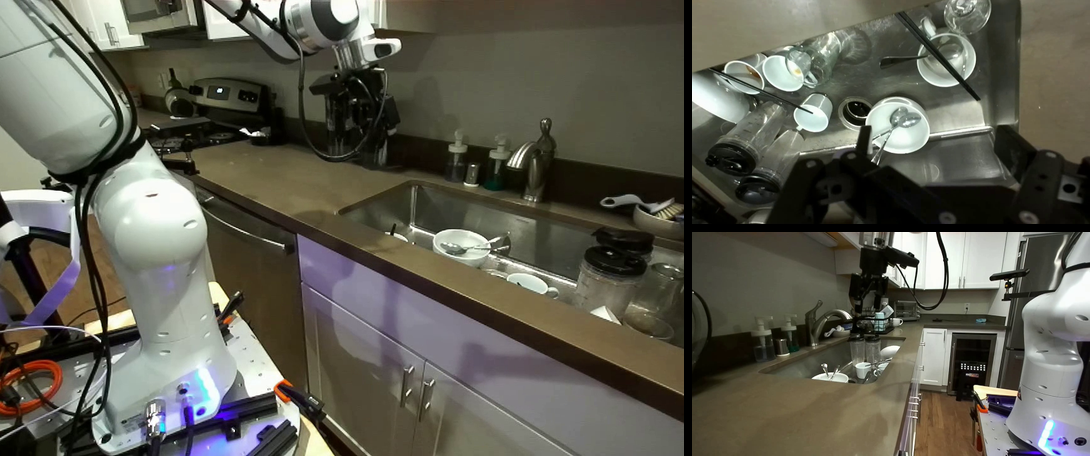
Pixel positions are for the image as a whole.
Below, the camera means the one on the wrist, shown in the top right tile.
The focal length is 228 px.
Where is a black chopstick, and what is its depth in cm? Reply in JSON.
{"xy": [773, 96], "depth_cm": 53.3}
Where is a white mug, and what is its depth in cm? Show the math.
Location: (821, 104)
Edges: (810, 131), (815, 93)
Span in the image = √((815 - 810)² + (131 - 93)²) = 38 px
True span ≈ 9.7 cm
Depth = focal length × true span / span in the image = 228 × 9.7 / 38 = 58.2 cm
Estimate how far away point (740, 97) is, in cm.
54.7
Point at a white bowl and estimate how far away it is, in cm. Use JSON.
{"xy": [914, 141], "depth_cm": 59.1}
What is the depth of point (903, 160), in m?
0.620
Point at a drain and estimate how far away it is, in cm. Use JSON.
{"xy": [859, 109], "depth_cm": 64.2}
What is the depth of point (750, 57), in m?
0.493
